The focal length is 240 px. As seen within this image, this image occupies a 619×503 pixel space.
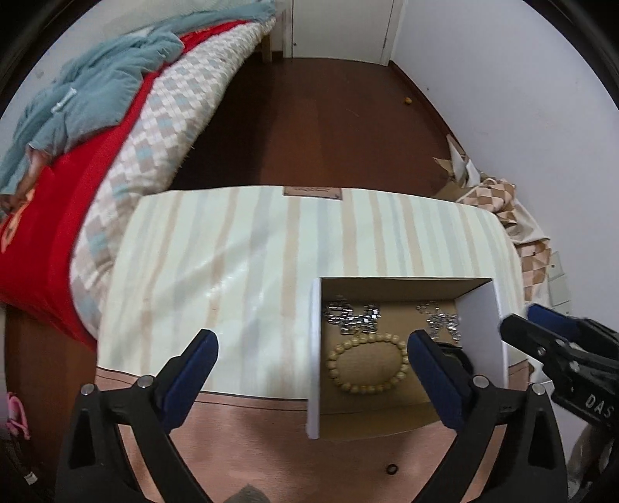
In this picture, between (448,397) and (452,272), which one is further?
(452,272)

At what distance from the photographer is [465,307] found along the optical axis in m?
0.22

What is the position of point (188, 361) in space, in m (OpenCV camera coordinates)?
(-0.049, 0.039, 0.080)

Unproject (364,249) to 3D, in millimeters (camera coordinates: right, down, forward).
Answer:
(58, -14, 257)

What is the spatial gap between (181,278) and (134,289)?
6.7 cm

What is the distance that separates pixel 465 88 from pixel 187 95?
3.984ft

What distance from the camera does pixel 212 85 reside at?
1.413 feet

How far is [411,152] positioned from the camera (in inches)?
38.41

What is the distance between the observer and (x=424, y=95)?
1143mm

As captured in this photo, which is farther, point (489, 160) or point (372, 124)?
point (372, 124)

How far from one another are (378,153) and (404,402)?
100.1 centimetres

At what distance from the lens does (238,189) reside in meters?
0.28

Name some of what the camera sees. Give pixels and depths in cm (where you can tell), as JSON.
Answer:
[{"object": "striped cloth", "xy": [240, 252], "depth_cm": 24.6}, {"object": "small black ring", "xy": [391, 469]}, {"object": "shallow cardboard box", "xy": [316, 348], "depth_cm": 15.2}, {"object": "beige bead bracelet", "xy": [366, 366]}]

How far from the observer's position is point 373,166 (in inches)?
36.01

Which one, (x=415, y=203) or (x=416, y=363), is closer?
(x=416, y=363)

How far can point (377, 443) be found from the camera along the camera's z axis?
177mm

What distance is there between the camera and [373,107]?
1.12 meters

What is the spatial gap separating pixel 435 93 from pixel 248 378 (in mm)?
1617
